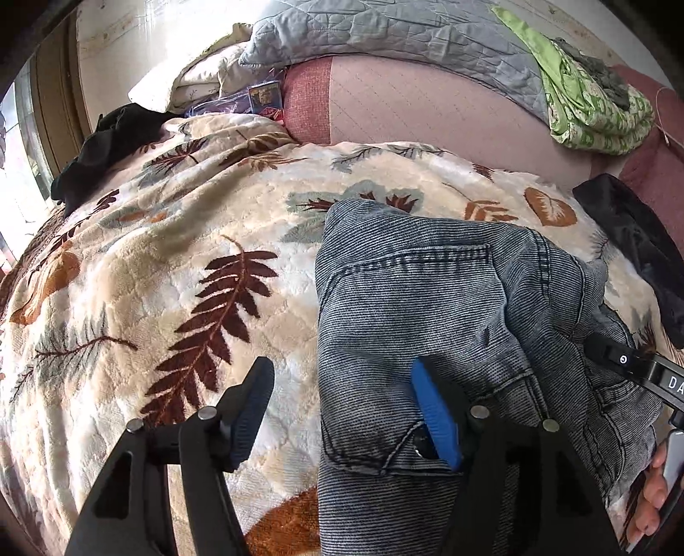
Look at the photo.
Identify whichever of the point near column 427, row 99 and point column 290, row 495 lies farther from the camera.
point near column 427, row 99
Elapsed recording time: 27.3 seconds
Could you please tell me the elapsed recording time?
27.3 seconds
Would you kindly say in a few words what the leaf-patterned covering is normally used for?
Covering a bed
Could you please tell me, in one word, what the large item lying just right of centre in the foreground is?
Jeans
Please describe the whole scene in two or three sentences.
A wide-angle view shows a soft cream cover with a brown and grey leaf pattern, with a folded piece of dark denim clothing resting on it. Gripper jaws reach in from the bottom, and part of a person's hand is visible at the right edge. In the background are a pink padded surface, a grey quilted cover, a green patterned cloth and some dark fabric.
depth from camera for point column 318, row 85
[mm] Leave out the unit.
366
Give me the direct distance from the point near column 427, row 99 to point column 187, row 415. [mm] Leave out the unit.
544
Order point column 346, row 385 and point column 484, row 211 by distance to the camera: which is closest?
point column 346, row 385
